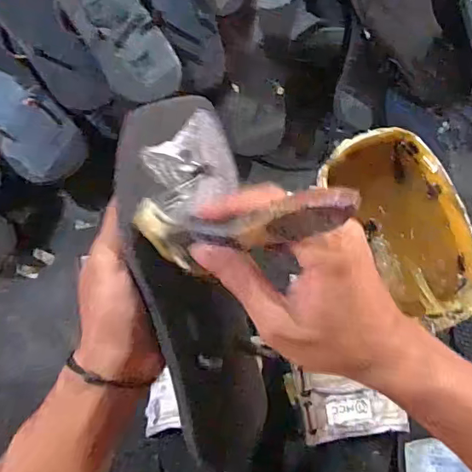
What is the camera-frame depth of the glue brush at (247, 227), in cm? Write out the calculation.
Edge pixels: (134, 224), (357, 209)
Physical size across the line of sight ≈ 11.8 cm
Apparent size = √((357 − 134)² + (224 − 209)²) = 224 px
Focal length ≈ 480 px
Depth = focal length × physical size ÷ apparent size = 480 × 11.8 ÷ 224 = 25.3 cm
